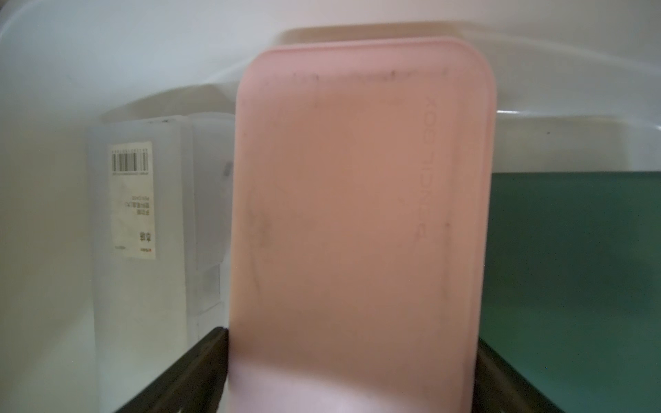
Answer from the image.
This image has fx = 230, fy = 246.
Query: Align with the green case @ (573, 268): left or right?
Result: right
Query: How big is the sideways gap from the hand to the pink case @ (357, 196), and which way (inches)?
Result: 0.3 right
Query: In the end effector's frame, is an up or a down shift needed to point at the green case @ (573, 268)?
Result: up
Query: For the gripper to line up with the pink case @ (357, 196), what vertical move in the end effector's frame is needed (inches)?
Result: 2.2 up
